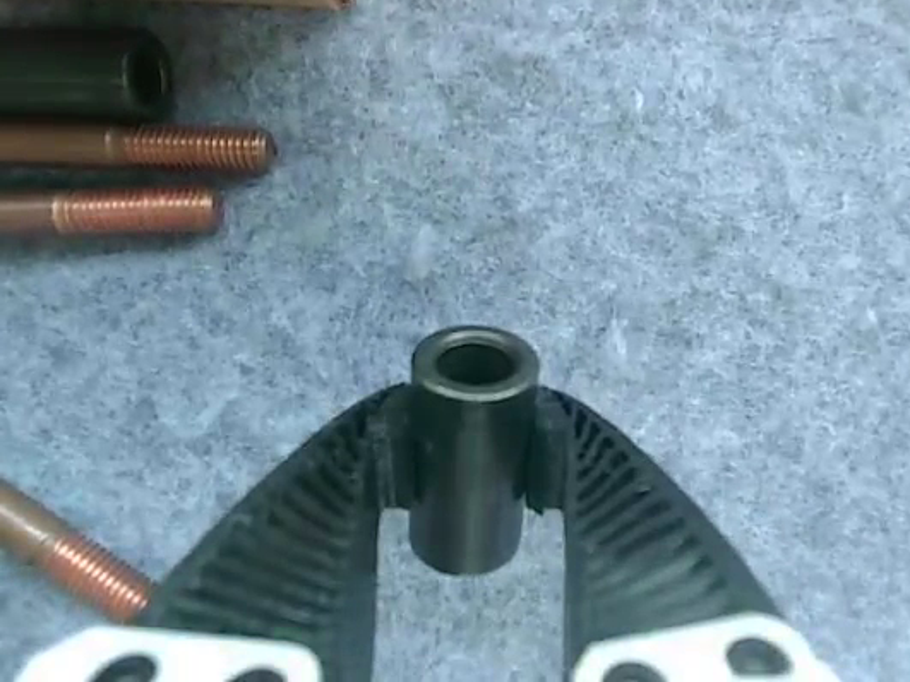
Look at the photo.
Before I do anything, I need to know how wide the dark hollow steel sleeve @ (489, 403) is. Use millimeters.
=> Just about 17 mm.
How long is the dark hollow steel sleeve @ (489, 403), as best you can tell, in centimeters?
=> It's 3.7 cm long.
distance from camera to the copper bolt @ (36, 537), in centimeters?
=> 15.4 cm.
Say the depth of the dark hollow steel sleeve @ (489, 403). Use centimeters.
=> The depth is 10.6 cm.
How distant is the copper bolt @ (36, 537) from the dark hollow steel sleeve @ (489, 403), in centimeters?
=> Straight line: 11.2 cm.
